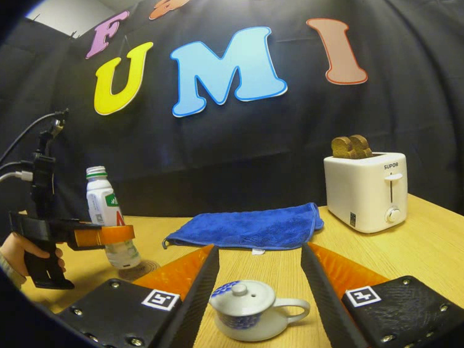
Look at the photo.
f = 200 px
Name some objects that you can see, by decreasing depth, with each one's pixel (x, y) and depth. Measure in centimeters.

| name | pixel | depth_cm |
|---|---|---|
| yellow letter U | [106, 103] | 60.9 |
| blue letter M | [247, 52] | 55.8 |
| blue towel | [287, 228] | 37.1 |
| white toaster | [369, 194] | 30.5 |

